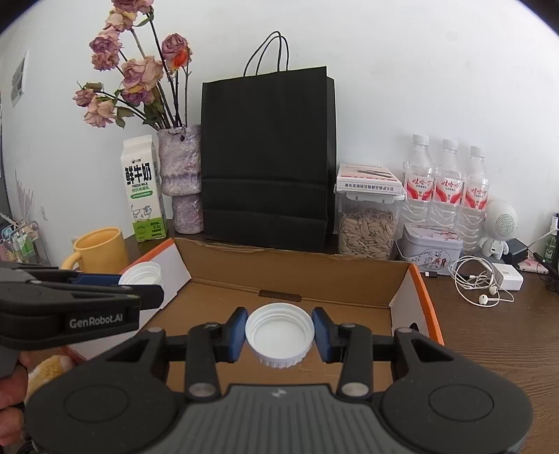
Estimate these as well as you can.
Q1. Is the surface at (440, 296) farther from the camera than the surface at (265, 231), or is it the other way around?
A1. The surface at (265, 231)

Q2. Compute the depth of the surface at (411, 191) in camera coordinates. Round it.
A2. 17 in

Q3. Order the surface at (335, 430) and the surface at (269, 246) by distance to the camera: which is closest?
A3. The surface at (335, 430)

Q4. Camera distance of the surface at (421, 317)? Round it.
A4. 8 in

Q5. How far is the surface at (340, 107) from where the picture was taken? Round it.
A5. 18 in

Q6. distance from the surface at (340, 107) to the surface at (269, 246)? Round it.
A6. 12 in

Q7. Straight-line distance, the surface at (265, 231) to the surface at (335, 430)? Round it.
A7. 18 in

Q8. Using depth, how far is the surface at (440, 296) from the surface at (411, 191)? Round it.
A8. 8 in

